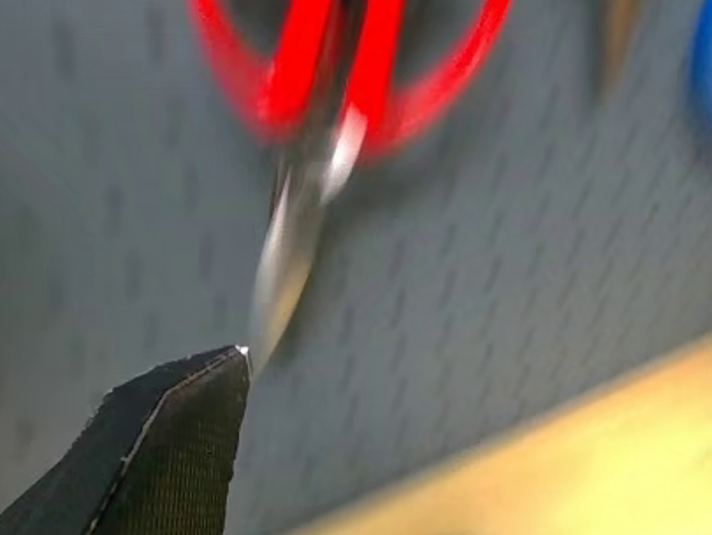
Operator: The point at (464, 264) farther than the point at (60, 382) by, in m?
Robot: 0.048 m.
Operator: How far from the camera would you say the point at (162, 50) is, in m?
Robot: 0.211 m.
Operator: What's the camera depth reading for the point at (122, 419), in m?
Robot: 0.075 m.
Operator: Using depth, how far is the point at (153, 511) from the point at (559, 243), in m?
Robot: 0.284 m.
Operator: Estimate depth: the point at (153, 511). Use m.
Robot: 0.072 m.
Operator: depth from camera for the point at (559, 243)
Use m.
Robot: 0.327 m.
